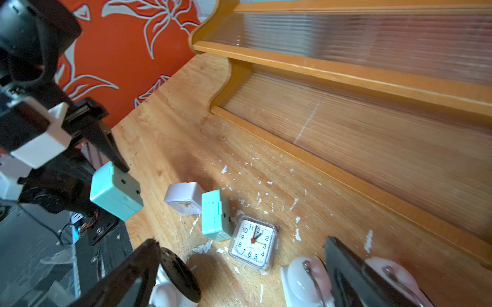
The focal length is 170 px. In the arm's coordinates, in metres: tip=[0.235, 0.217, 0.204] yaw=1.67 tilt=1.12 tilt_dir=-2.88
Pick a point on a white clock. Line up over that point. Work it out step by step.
White clock: pixel (252, 248)
Going straight down, the gripper lands at: (284, 270)
Error right in the image ≈ -0.041 m
Error up in the image ≈ 0.024 m
Image right, in the arm's axes = (cos(yaw), sin(yaw)) = (cos(1.67), sin(1.67)) = (-0.099, 0.995)
Image up, in the arm's axes = (-sin(yaw), cos(yaw)) = (-0.995, -0.099)
Move = error right · image right + error up · image up = -0.041 · (-0.099, 0.995) + 0.024 · (-0.995, -0.099) = (-0.020, -0.043) m
New position = tip + move = (0.235, 0.217) + (-0.020, -0.043) = (0.215, 0.174) m
Distance to move = √((-0.020)² + (-0.043)²) = 0.047 m
Lined up before the move (within 0.02 m)? 0.047 ≥ 0.02, so no
